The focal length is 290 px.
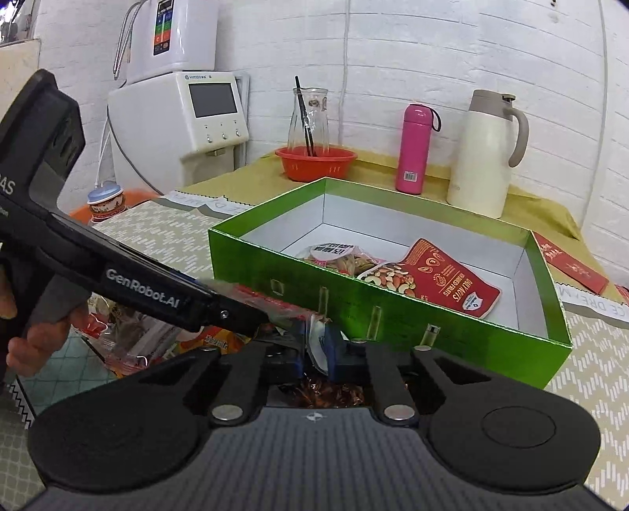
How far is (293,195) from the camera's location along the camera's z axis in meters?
0.333

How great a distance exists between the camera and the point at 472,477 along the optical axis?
32 mm

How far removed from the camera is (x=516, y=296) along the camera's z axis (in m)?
0.271

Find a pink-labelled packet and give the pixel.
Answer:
(338, 256)

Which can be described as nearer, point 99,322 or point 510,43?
point 99,322

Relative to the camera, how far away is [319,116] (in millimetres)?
597

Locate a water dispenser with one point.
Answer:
(185,114)

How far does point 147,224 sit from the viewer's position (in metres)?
0.401

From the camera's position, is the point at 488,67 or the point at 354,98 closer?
the point at 488,67

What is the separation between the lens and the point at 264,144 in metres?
0.812

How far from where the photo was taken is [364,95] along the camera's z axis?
63.8cm

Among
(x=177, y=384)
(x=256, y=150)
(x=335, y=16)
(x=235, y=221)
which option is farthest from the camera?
(x=256, y=150)

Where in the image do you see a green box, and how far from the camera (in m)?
[393, 311], 0.171 m

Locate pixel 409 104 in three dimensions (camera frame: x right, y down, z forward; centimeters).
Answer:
(22.1, -35.9, 60.3)

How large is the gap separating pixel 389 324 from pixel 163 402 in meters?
0.147

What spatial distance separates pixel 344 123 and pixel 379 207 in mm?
425

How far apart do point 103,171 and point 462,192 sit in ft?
3.713

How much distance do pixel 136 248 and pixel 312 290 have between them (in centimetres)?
27.0

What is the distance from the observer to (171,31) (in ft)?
1.724

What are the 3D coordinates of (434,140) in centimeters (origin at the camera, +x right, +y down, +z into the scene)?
(27.8, -27.3, 61.5)

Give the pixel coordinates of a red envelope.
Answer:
[570,263]
